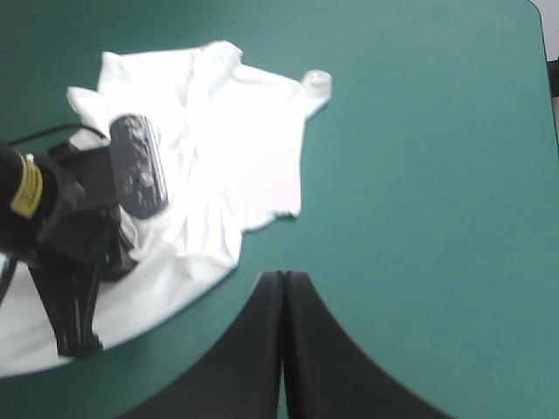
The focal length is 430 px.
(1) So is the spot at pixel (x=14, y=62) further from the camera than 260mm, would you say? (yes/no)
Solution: yes
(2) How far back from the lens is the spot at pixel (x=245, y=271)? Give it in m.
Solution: approximately 0.409m
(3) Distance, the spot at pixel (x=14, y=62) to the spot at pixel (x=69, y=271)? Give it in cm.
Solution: approximately 32.2cm
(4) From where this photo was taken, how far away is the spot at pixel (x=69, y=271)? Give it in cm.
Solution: approximately 29.1cm
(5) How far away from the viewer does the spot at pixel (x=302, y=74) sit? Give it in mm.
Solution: approximately 519mm
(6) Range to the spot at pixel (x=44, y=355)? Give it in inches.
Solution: approximately 14.3in
